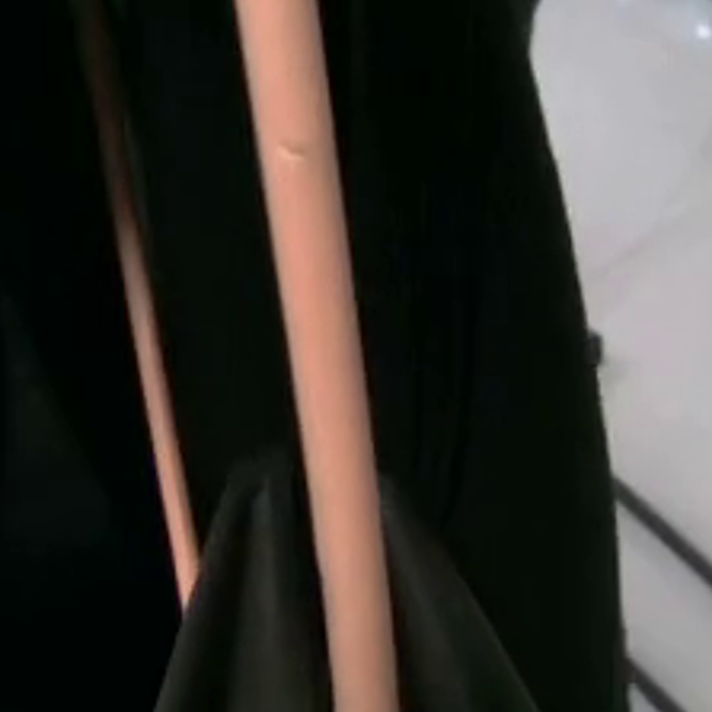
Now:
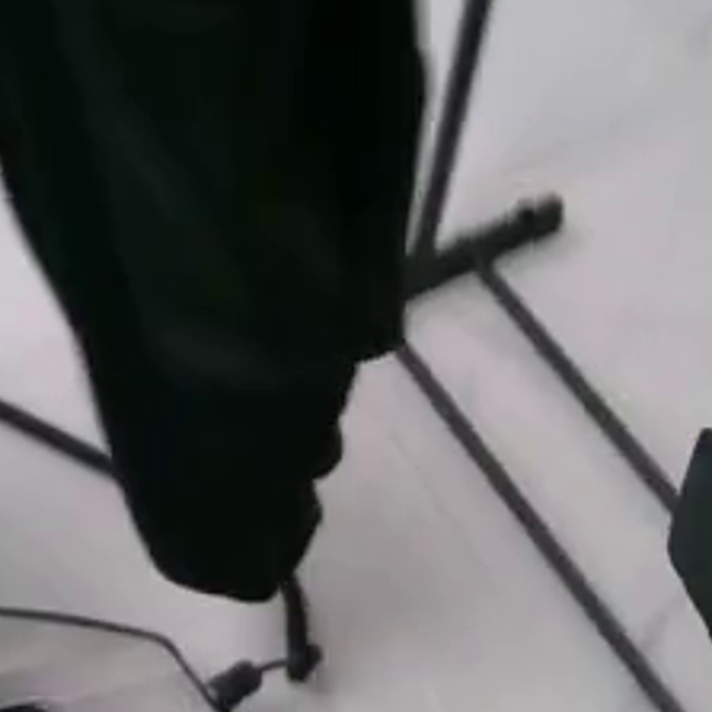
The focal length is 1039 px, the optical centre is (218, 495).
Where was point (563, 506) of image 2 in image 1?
[651, 633]
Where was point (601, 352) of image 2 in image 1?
[664, 474]
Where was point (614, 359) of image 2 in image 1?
[677, 478]
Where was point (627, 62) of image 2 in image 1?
[641, 183]
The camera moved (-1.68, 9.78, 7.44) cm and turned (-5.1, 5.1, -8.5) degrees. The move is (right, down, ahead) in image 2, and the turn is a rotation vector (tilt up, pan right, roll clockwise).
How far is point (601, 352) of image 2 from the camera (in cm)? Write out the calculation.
In image 1: (664, 474)
Lens distortion: small
With the camera's turn undone = (664, 474) rotated by (5.1, -5.1, 8.5) degrees = (565, 441)
Disparity in y = 441 - 352 = 89 px
Pixels from centre = 441 - 495 = -54 px
Depth = (focal length * move down - pixels from centre * move ahead) / disparity = (1039 * 9.78 - (-54) * 7.44) / 89 = (10161.42 - (-401.76)) / 89 = 10563.18 / 89 = 118.7 cm
